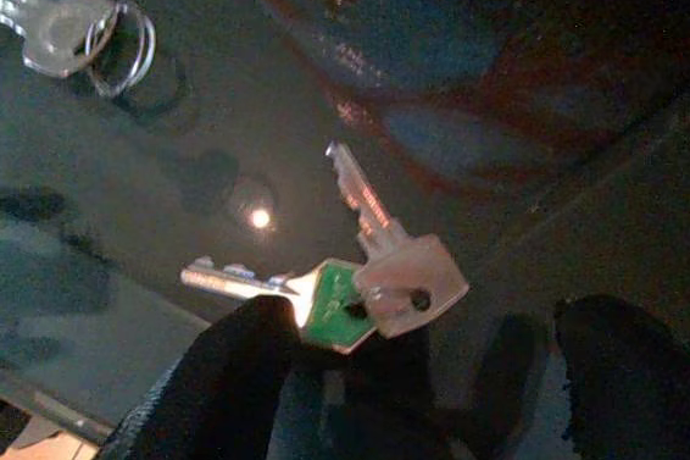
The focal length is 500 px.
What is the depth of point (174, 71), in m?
0.131
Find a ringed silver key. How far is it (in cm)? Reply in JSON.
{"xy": [53, 27], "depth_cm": 12.8}
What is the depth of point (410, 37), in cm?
13.2
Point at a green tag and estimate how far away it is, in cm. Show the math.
Pixel: (334, 330)
Edge pixels: (332, 348), (357, 265)
Size in the image = sqrt((357 - 332)**2 + (348 - 265)**2) = 87 px
Physical size ~ 2.0 cm
Depth = focal length * physical size / size in the image = 500 * 2.0 / 87 = 11.5 cm
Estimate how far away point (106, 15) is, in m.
0.129
